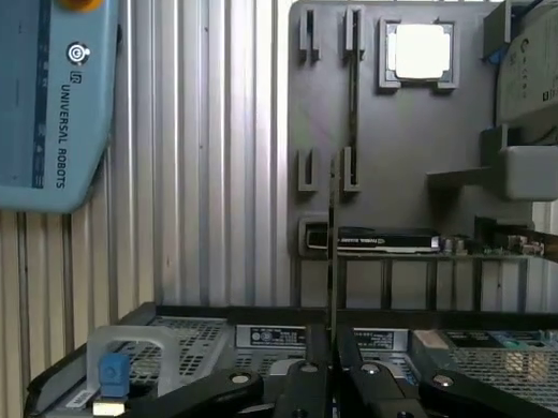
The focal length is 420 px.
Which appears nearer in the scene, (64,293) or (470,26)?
(470,26)

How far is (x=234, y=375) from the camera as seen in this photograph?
0.105 m

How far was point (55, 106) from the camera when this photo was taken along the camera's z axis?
0.329 metres

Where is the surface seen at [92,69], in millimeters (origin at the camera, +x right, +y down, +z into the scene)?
(-141, -106, 326)

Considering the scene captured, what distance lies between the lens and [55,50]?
327mm

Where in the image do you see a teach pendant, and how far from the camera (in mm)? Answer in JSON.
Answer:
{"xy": [26, 76], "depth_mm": 331}

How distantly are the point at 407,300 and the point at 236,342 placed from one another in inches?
5.94

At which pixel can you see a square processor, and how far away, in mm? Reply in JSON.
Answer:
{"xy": [422, 53], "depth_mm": 334}

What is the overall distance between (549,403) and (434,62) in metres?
0.252

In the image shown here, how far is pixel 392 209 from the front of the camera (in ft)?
1.152

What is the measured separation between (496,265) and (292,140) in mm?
208

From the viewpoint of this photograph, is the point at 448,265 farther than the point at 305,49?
Yes

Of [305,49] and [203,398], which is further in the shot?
[305,49]

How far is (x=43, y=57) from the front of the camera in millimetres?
329

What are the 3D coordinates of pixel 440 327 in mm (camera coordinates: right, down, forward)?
(135, 99, 345)

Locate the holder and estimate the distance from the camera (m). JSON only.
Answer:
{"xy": [380, 139], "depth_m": 0.351}

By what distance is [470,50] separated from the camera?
346 mm

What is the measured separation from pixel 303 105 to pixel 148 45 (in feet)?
0.468

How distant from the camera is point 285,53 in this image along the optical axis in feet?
1.179

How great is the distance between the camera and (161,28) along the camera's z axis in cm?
36.6

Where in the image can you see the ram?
(334, 258)
